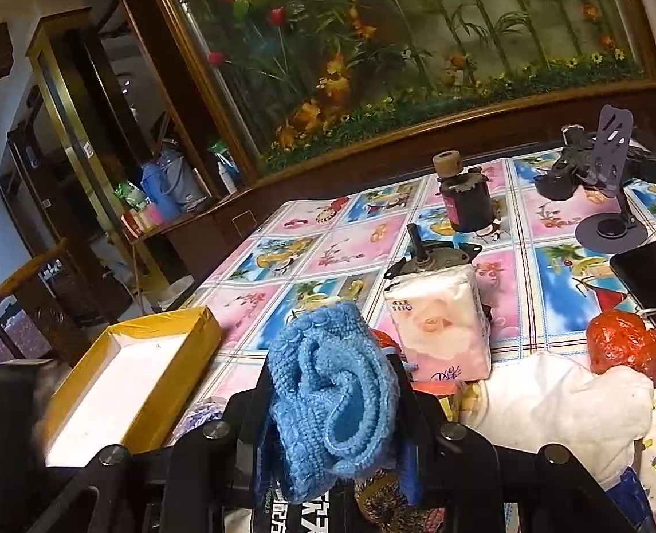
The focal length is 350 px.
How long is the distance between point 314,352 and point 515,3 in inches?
56.20

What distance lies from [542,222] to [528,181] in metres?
0.128

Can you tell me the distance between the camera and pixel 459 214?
389 mm

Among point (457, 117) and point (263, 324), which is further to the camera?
point (457, 117)

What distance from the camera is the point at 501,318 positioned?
0.256 meters

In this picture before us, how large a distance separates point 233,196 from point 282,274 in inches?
48.75

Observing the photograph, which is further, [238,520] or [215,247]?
[215,247]

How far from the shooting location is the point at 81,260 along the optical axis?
9.408 feet

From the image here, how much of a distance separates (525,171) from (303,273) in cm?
37.9

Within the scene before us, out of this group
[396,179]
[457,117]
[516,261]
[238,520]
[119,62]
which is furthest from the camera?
[119,62]

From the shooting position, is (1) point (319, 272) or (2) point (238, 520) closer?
(2) point (238, 520)

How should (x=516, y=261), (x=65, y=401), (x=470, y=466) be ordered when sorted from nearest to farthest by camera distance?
(x=470, y=466)
(x=516, y=261)
(x=65, y=401)

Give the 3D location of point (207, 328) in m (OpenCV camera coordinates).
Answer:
(-0.141, 0.072, 0.391)

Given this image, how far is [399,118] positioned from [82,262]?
3.184 metres

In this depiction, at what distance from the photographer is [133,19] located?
128.9 centimetres

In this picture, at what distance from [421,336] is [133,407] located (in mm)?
337

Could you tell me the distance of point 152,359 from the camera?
1.403ft

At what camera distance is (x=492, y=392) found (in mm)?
199

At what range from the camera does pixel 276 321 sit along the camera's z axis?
408 millimetres

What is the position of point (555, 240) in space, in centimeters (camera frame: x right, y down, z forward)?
(23.2, -2.7, 30.4)

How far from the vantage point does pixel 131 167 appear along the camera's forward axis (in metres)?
2.079

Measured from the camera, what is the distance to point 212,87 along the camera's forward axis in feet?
4.718

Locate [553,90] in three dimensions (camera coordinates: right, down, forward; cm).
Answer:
(80.1, -63.0, 95.0)
